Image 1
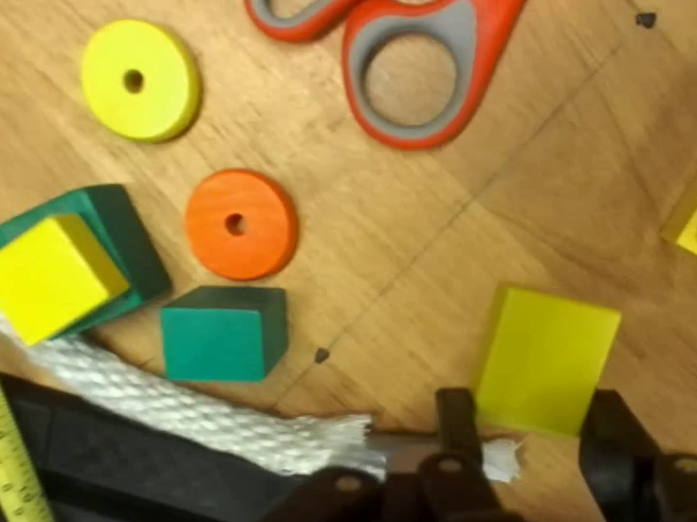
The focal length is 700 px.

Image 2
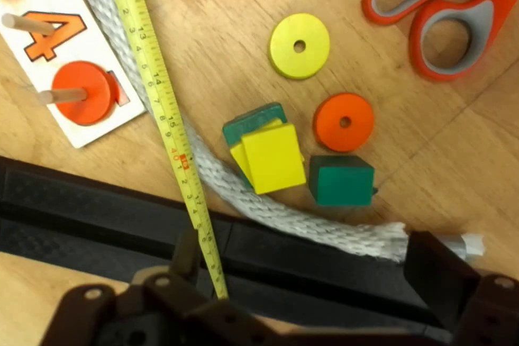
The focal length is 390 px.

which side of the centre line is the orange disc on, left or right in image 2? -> right
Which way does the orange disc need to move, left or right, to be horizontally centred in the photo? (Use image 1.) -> right
